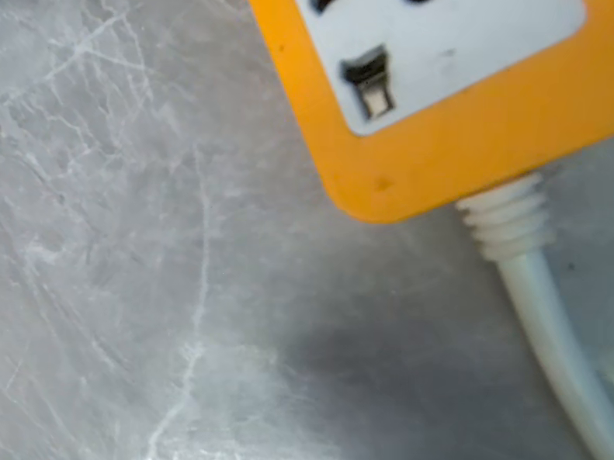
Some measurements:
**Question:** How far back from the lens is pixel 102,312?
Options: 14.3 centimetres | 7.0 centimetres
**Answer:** 14.3 centimetres

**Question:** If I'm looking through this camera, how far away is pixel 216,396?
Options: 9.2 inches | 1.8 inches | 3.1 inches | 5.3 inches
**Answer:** 5.3 inches

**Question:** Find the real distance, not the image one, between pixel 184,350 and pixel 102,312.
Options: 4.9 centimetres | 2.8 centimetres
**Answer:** 2.8 centimetres

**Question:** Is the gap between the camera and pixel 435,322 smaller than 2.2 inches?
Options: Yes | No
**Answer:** No

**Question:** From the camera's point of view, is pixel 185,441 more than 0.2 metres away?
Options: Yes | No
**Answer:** No

